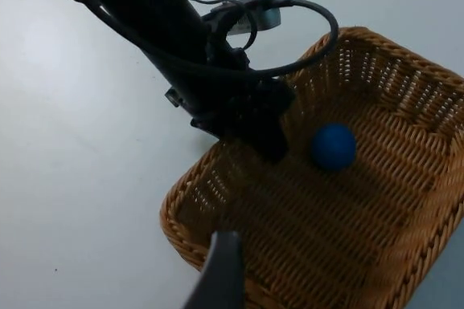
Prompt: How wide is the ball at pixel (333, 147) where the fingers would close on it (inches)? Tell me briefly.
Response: Width-wise, the ball at pixel (333, 147) comes in at 1.6 inches.

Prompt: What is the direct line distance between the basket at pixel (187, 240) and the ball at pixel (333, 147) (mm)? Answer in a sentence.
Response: The 3D distance between the basket at pixel (187, 240) and the ball at pixel (333, 147) comes to 161 millimeters.

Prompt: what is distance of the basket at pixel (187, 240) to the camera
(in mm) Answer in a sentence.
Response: The basket at pixel (187, 240) is at a depth of 401 millimeters.

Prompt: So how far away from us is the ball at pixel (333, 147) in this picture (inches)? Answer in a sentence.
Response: The camera is separated from the ball at pixel (333, 147) by 17.8 inches.

